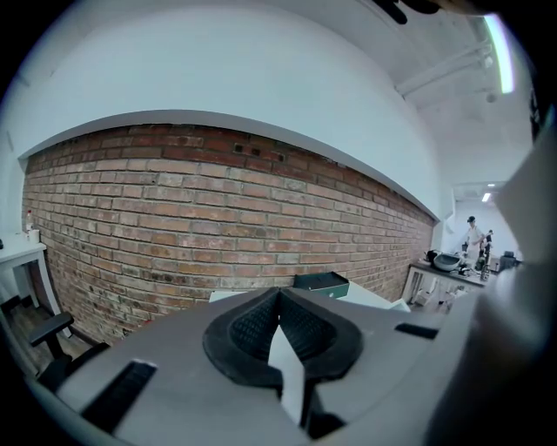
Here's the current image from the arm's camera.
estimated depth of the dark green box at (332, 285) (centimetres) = 54.3
